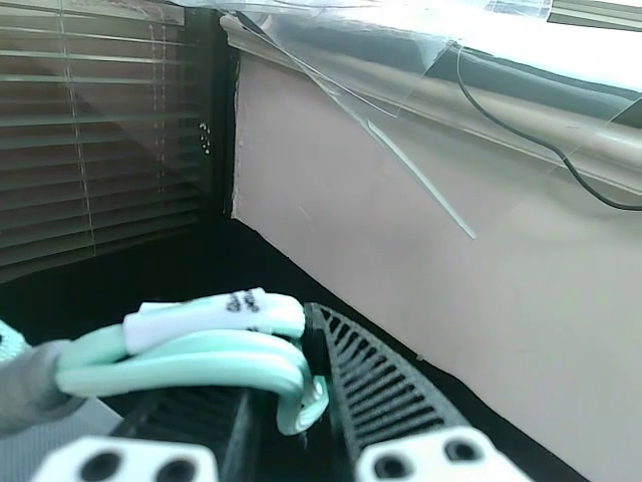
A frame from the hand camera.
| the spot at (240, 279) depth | 60 cm |
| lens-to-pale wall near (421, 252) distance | 46 cm |
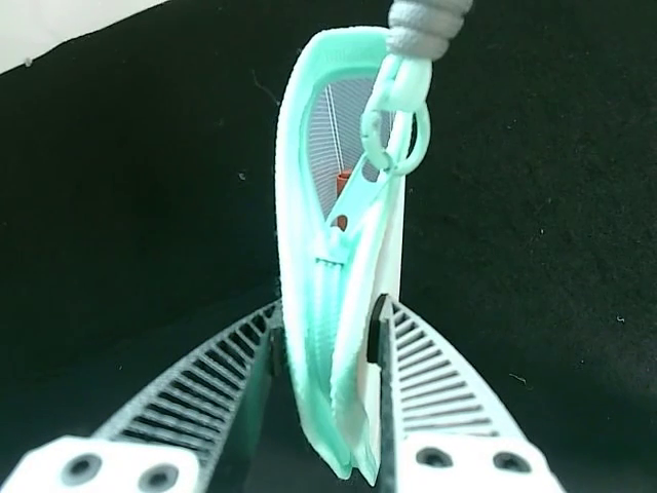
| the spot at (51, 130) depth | 37 cm |
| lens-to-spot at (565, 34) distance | 36 cm |
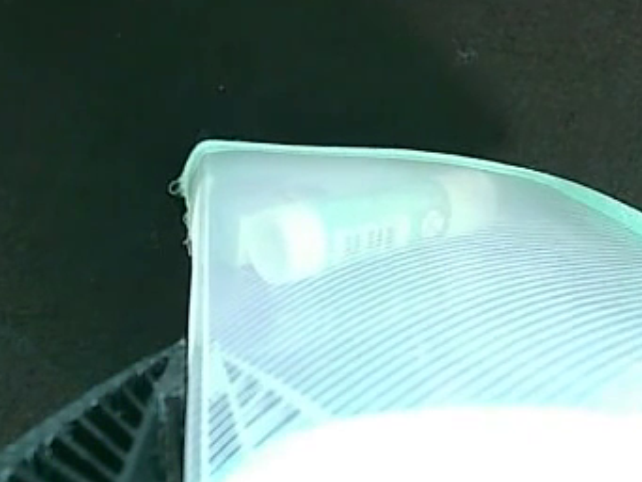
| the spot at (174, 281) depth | 21 cm |
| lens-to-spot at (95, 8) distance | 19 cm |
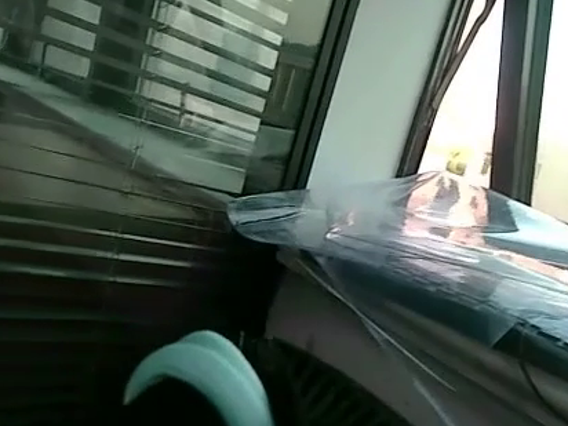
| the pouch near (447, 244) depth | 60 cm |
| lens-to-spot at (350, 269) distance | 55 cm |
